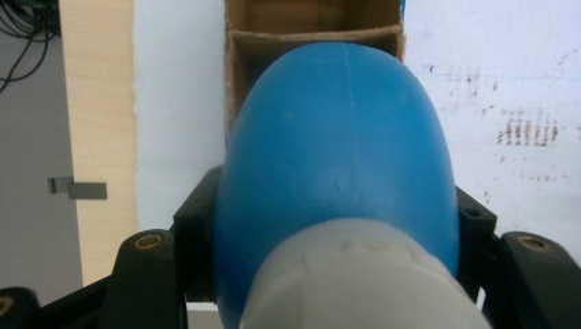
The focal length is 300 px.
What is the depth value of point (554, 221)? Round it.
Roughly 14 inches from the viewpoint.

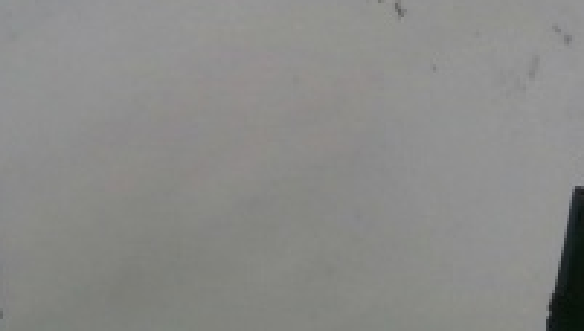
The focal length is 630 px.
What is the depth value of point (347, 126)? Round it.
Roughly 8 inches from the viewpoint.

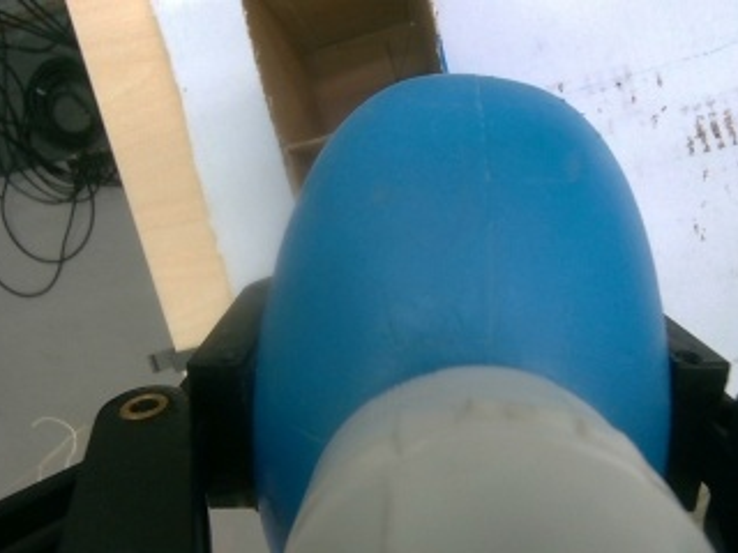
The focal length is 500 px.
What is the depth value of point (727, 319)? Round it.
Roughly 17 inches from the viewpoint.

